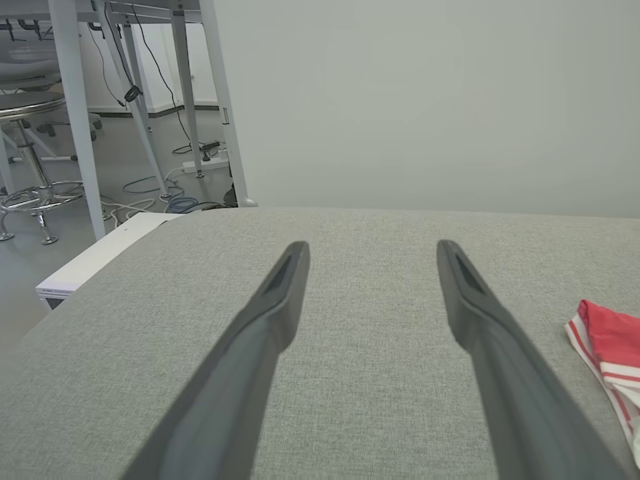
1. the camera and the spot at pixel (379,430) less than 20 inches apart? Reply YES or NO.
YES
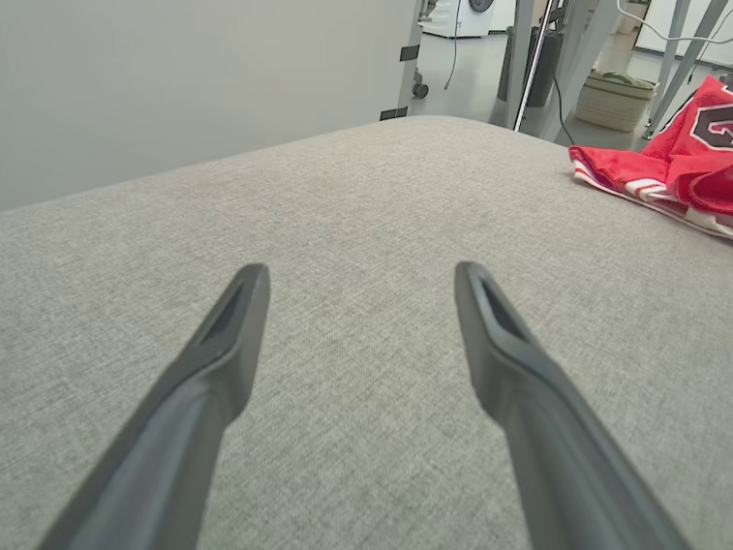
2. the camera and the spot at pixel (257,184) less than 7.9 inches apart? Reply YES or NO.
NO
